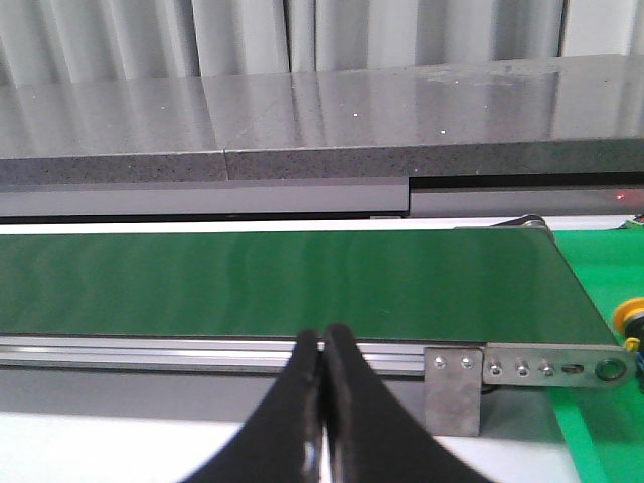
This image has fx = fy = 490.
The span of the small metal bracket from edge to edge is three centimetres.
